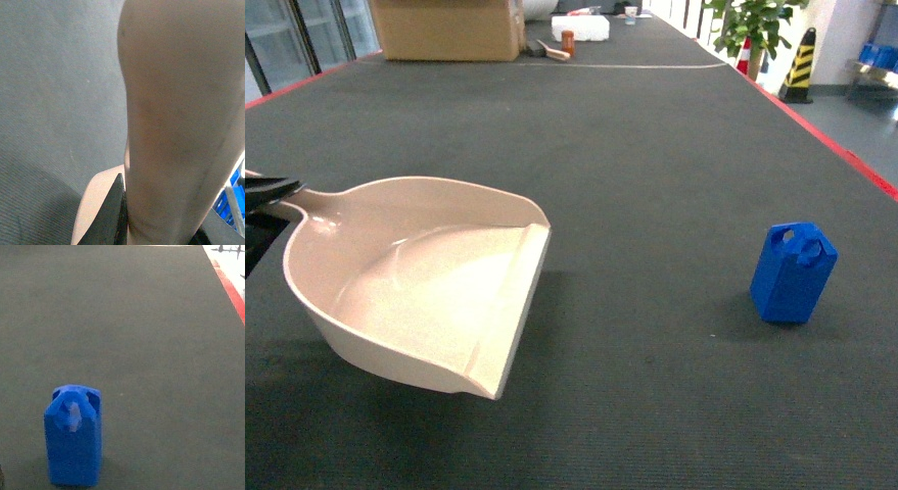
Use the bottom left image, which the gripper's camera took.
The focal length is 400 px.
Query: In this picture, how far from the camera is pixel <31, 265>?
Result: Around 43.8 inches.
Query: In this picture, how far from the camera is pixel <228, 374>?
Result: Around 23.4 inches.
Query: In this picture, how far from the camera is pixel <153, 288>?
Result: Around 37.8 inches.
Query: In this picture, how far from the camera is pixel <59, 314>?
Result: Around 31.4 inches.
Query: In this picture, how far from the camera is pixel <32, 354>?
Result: Around 24.9 inches.
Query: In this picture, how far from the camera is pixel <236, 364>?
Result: Around 24.4 inches.
